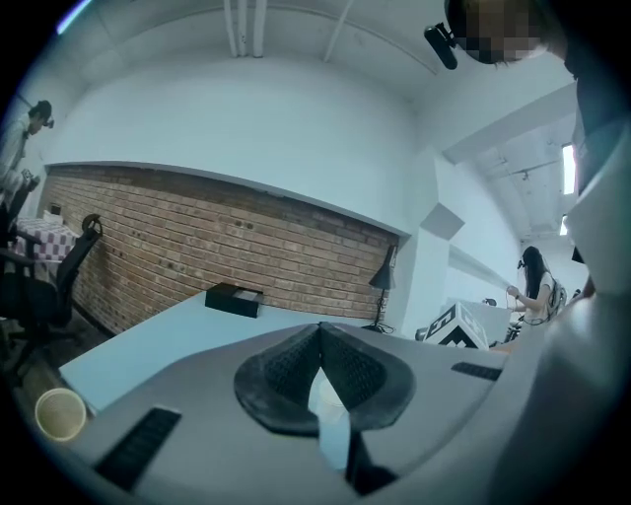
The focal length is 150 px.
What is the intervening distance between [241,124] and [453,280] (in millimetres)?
2246

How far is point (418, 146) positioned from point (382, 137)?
1.458 ft

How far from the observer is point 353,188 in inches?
33.71

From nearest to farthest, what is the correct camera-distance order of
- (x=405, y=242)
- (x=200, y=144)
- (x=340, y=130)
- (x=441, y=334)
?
(x=441, y=334) → (x=200, y=144) → (x=340, y=130) → (x=405, y=242)

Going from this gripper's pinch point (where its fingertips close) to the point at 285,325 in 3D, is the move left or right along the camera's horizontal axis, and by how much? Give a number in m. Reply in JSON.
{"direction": "left", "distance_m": 0.155}

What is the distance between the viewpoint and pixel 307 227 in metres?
0.920

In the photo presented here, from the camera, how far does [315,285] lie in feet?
3.011

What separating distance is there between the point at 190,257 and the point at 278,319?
2.096 ft

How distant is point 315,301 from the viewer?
2.995ft

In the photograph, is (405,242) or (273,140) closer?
(273,140)

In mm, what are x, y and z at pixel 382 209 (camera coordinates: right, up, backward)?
(420, 263, -900)

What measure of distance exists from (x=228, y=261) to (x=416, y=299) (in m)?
1.222

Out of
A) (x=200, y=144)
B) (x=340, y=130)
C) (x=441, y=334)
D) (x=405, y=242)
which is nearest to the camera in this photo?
(x=441, y=334)

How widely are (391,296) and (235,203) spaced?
4.079ft

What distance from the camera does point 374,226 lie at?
3.413 ft

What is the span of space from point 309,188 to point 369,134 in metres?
0.687

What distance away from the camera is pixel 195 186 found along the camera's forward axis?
2.470ft

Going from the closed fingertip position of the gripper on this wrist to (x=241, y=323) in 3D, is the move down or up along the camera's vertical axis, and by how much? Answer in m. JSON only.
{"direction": "down", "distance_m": 0.251}

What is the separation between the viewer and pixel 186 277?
0.727 meters

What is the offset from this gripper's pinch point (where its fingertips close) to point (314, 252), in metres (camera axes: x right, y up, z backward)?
(-0.026, 0.043, -0.814)

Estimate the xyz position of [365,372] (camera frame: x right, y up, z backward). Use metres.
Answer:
(0.025, -0.063, -0.062)

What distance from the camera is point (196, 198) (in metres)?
0.755

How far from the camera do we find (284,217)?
2.915 ft

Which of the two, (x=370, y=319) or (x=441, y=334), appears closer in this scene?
(x=441, y=334)

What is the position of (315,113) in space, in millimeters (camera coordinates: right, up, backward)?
(-6, 943, -817)

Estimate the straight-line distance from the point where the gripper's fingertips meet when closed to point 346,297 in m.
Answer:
0.915
